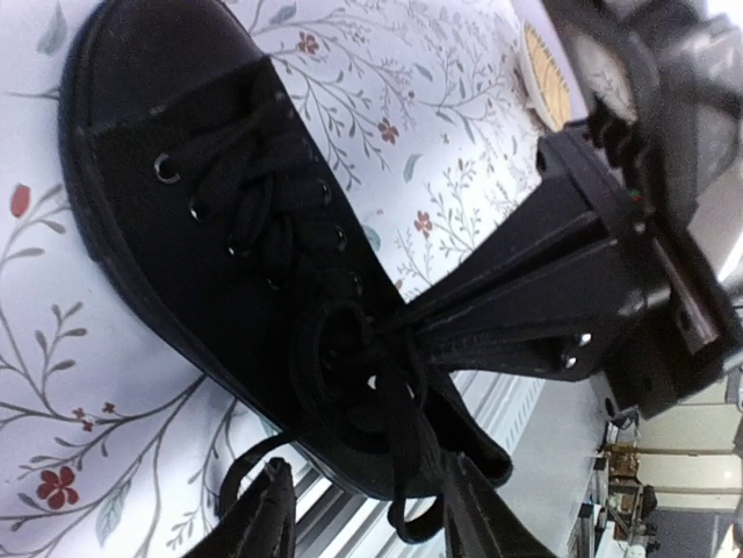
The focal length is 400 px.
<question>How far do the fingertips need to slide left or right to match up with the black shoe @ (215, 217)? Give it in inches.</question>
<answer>1.8 inches to the left</answer>
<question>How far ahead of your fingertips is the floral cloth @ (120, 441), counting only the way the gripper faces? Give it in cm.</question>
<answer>Around 1.3 centimetres</answer>
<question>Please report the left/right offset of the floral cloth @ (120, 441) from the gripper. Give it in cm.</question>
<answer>8.7 centimetres to the left</answer>
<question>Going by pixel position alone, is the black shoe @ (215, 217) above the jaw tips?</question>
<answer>Yes</answer>
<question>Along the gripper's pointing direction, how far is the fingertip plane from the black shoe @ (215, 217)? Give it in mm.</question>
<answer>Around 45 millimetres</answer>
